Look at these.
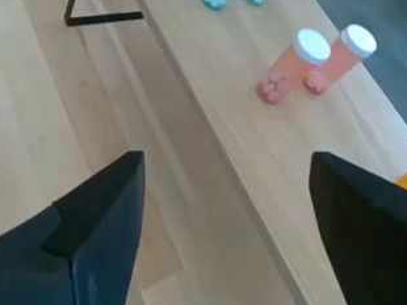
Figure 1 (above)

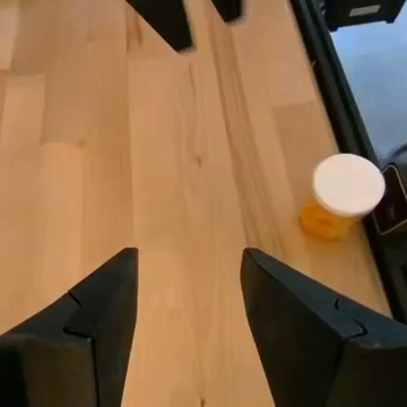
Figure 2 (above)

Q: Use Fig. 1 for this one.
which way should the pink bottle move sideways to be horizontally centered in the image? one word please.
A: left
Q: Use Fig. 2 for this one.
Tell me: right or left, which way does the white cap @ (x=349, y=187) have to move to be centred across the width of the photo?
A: left
